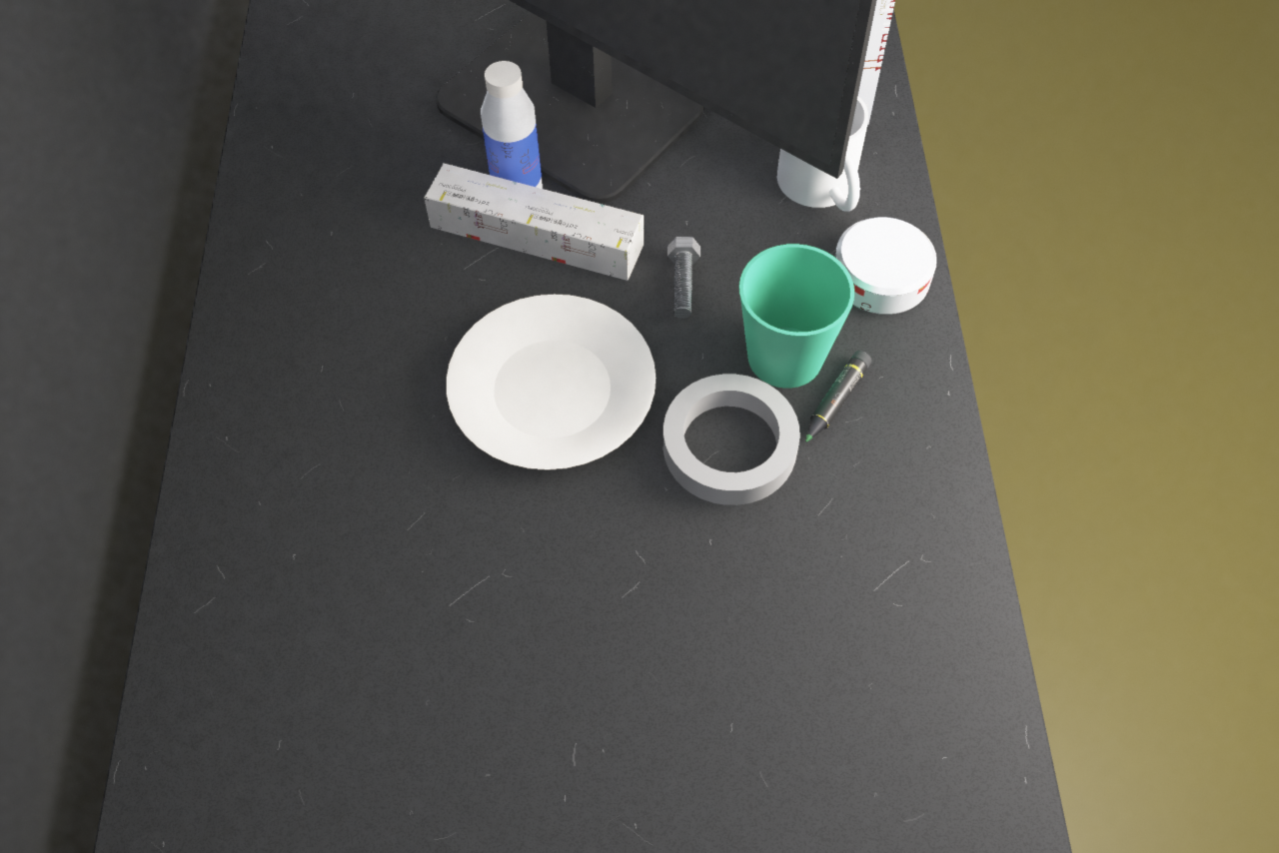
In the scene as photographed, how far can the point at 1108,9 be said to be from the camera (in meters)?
2.35

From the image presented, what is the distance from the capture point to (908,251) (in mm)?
1061

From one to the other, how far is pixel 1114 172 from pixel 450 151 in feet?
4.60

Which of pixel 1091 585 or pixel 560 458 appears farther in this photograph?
pixel 1091 585

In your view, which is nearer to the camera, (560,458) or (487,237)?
(560,458)

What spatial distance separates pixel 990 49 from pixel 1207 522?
99.1 cm

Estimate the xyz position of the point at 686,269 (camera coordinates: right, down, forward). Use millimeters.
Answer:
(41, -135, 1071)

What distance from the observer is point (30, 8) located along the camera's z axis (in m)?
0.87

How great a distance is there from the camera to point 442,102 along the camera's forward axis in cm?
118.8

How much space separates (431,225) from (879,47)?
42.9 cm

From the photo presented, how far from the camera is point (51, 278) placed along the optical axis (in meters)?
0.89

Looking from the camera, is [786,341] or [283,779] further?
[786,341]

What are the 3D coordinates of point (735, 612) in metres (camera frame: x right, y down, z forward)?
(0.072, 0.139, 0.927)

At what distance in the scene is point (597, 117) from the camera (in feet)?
3.86

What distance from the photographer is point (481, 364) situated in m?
1.03

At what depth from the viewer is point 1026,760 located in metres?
0.87

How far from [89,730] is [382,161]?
556 millimetres
